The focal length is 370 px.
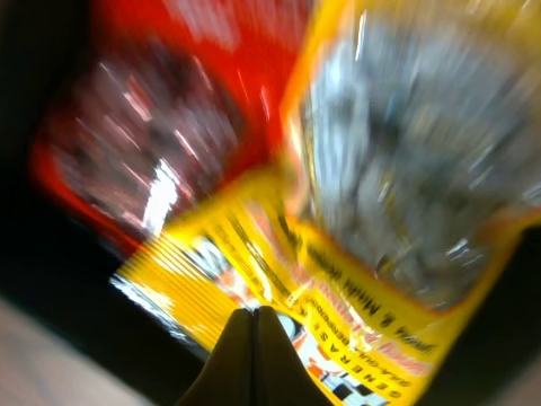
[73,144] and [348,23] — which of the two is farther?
[73,144]

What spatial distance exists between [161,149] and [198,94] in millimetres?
25

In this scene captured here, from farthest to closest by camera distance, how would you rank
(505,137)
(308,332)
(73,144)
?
1. (73,144)
2. (308,332)
3. (505,137)

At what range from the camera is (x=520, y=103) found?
10.3 centimetres

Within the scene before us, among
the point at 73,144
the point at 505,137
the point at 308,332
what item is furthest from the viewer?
the point at 73,144

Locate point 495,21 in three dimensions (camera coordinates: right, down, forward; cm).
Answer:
(6.2, -5.0, 10.4)

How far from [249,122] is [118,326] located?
9.5 centimetres

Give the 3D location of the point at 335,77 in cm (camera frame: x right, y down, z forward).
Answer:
(1.9, -3.8, 11.2)

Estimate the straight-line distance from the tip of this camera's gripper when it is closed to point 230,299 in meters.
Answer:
0.041

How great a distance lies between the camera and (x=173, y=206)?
14.1 centimetres

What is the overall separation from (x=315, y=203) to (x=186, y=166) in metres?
0.051

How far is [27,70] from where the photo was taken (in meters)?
0.132

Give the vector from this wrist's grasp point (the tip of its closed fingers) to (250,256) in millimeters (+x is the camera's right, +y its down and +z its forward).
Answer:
(-1, -16, 34)

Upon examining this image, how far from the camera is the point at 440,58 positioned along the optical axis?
0.346 ft

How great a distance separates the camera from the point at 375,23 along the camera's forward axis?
0.109 meters

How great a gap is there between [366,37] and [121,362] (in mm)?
139

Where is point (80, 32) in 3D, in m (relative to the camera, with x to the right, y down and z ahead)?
(-0.076, -0.068, 0.140)

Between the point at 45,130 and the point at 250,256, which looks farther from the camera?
the point at 45,130

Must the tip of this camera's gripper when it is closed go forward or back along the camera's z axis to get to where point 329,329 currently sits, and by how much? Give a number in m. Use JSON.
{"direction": "forward", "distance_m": 0.028}

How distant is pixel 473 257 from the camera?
112 millimetres

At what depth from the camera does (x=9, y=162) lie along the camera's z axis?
0.492 feet

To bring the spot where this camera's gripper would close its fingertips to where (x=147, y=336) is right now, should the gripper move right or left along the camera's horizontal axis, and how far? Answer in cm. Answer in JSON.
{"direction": "left", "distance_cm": 4.4}

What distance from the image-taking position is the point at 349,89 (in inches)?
4.34

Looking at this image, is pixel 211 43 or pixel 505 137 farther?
pixel 211 43

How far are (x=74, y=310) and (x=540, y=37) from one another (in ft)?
0.579

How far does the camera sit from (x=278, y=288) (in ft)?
0.414

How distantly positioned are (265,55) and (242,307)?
0.089 metres
